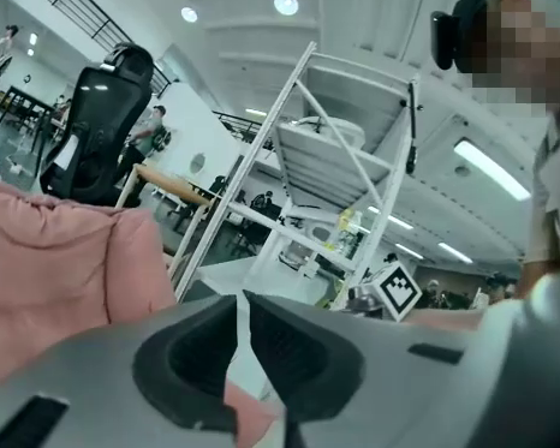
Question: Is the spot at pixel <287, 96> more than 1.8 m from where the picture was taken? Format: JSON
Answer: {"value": false}

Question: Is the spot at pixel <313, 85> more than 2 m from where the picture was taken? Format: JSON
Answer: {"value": false}

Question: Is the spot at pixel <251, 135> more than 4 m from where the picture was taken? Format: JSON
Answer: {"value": true}

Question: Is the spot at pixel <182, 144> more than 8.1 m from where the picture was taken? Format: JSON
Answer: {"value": false}

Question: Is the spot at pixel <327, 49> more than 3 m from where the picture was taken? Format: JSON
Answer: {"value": false}

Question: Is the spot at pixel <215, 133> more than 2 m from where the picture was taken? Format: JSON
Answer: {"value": true}

